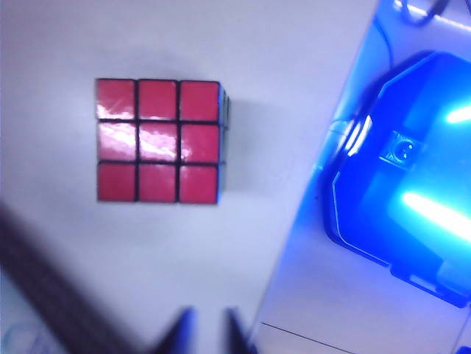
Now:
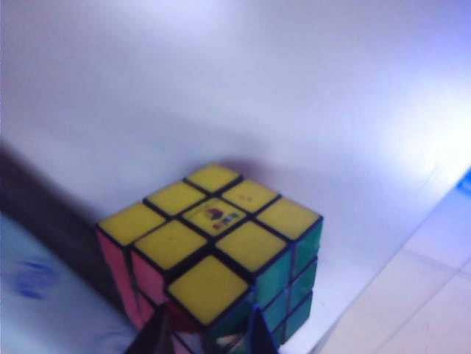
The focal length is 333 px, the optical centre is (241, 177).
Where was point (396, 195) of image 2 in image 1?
[274, 189]
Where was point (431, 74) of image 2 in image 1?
[273, 99]
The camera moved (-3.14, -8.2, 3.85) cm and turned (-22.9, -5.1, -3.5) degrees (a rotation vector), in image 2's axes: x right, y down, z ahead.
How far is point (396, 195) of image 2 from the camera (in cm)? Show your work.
Match in image 1: (274, 189)
Lens distortion: small
Corrected for the turn = (274, 189) rotated by (22.9, 5.1, 3.5) degrees = (311, 53)
Parallax in y = 53 - 195 = -142 px
Pixels from centre = 53 - 177 = -124 px
Depth = (focal length * move down - pixels from centre * move ahead) / parallax = (333 * (-8.2) - (-124) * 3.85) / (-142) = (-2730.6 - (-477.4)) / (-142) = -2253.2 / (-142) = 15.9 cm
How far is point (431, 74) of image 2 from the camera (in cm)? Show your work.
Match in image 1: (273, 99)
Lens distortion: small
Corrected for the turn = (273, 99) rotated by (22.9, 5.1, 3.5) degrees = (324, -64)
Parallax in y = -64 - 74 = -138 px
Pixels from centre = -64 - 177 = -241 px
Depth = (focal length * move down - pixels from centre * move ahead) / parallax = (333 * (-8.2) - (-241) * 3.85) / (-138) = (-2730.6 - (-927.85)) / (-138) = -1802.75 / (-138) = 13.1 cm
